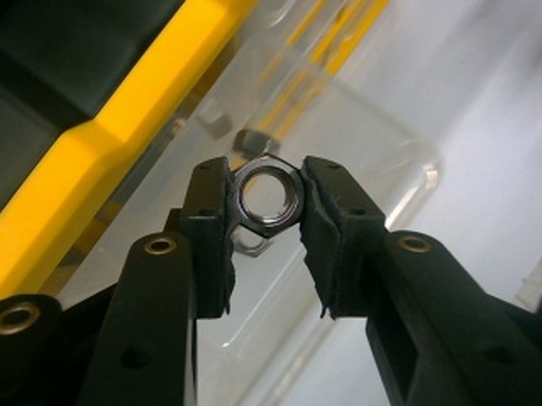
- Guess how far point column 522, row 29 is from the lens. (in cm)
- 44.0 cm
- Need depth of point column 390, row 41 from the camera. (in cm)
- 43.6 cm
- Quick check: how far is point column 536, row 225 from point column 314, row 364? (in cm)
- 28.4 cm
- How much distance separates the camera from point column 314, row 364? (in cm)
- 40.2 cm
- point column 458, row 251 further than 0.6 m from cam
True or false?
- False
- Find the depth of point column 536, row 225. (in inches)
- 16.5 in
